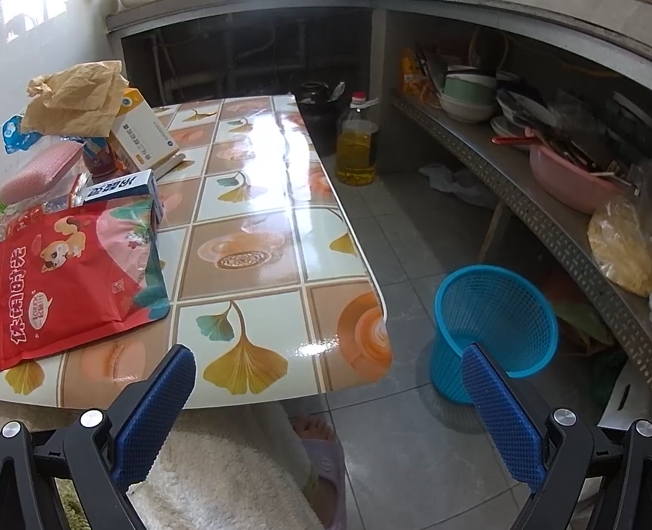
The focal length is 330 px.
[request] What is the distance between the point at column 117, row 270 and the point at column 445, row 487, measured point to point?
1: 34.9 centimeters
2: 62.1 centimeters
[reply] 2: 62.1 centimeters
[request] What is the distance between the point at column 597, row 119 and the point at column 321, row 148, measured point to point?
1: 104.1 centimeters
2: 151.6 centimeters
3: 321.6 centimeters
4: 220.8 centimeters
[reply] 1: 104.1 centimeters
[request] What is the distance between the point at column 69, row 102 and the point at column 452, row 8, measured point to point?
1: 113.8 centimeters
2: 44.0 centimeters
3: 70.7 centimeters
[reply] 3: 70.7 centimeters
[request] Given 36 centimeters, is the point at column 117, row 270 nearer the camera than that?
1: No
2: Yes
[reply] 2: Yes
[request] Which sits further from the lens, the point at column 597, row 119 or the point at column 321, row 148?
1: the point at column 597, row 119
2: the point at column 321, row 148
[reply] 2: the point at column 321, row 148
